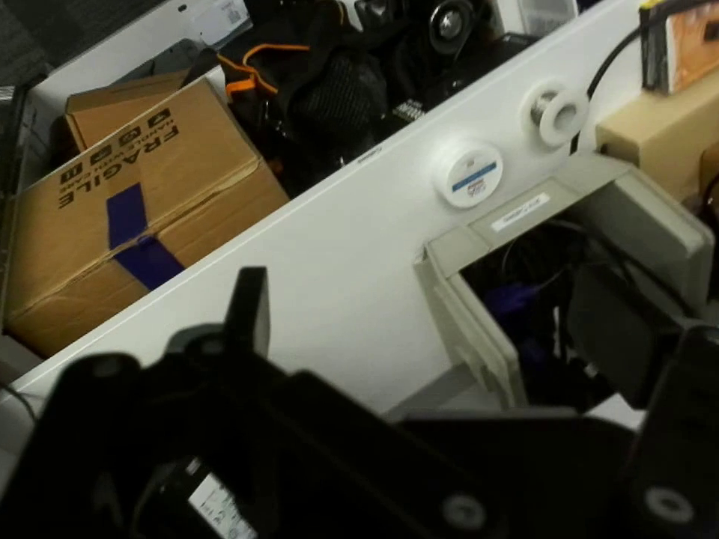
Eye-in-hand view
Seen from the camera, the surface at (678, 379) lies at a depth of 9.7 centimetres.
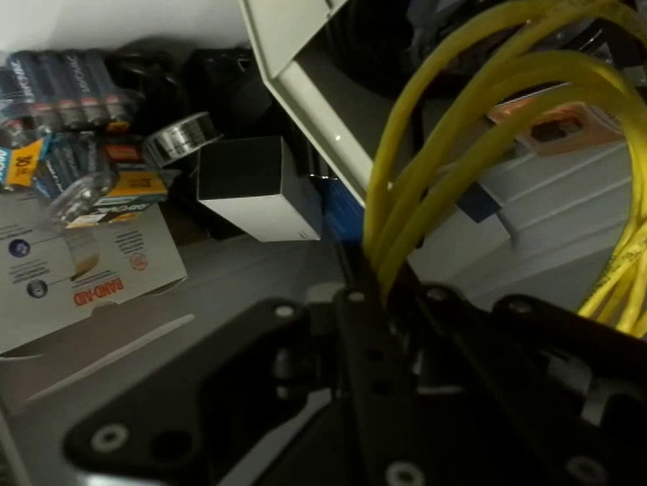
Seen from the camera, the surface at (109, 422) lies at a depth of 8.2 centimetres.
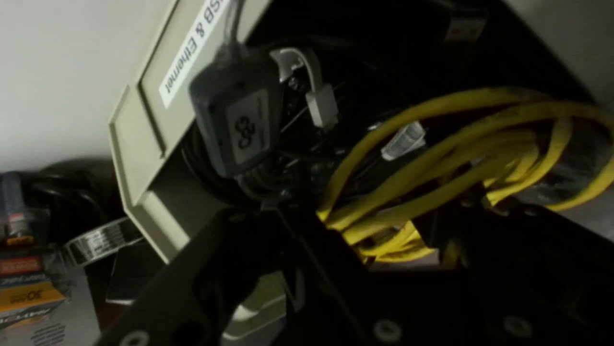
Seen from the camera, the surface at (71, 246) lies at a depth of 28.3 centimetres.
